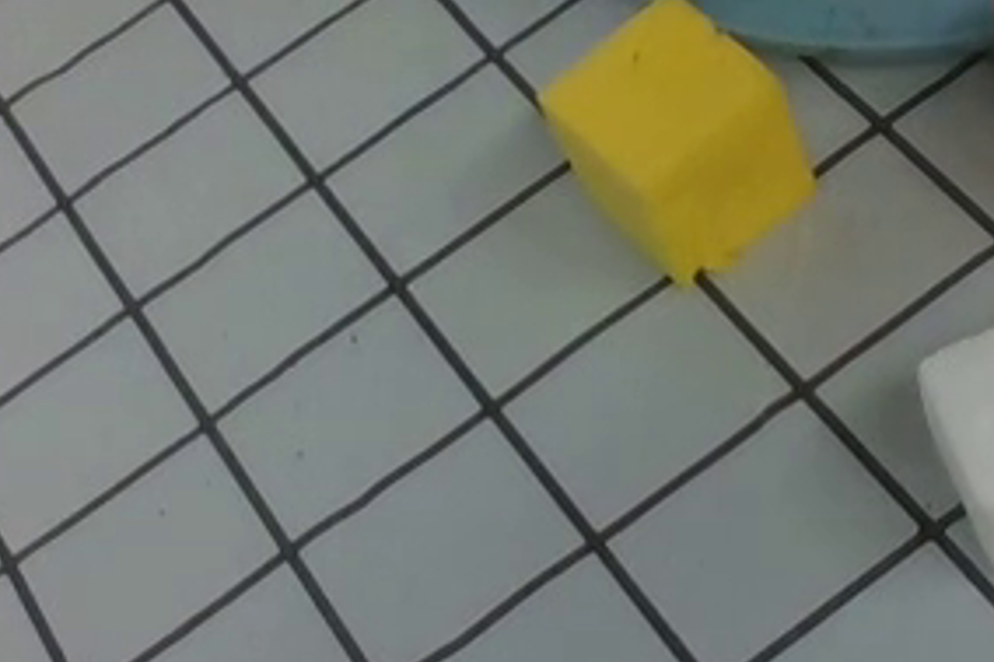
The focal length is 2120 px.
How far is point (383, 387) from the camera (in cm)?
42.4
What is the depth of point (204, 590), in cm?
40.8
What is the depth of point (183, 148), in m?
0.478
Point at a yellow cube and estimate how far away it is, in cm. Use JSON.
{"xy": [677, 131], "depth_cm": 39.1}
